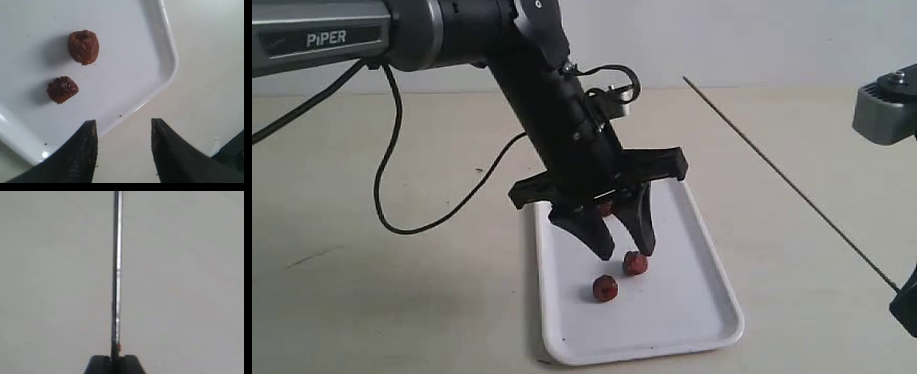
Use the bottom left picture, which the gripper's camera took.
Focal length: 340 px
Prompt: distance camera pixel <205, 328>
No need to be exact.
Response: 0.30 m

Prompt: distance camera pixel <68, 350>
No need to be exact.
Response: 0.31 m

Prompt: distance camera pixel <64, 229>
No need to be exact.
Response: 0.29 m

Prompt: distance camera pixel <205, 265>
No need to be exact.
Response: 0.29 m

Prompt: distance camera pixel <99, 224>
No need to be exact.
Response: 0.29 m

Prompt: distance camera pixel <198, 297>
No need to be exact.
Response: 0.30 m

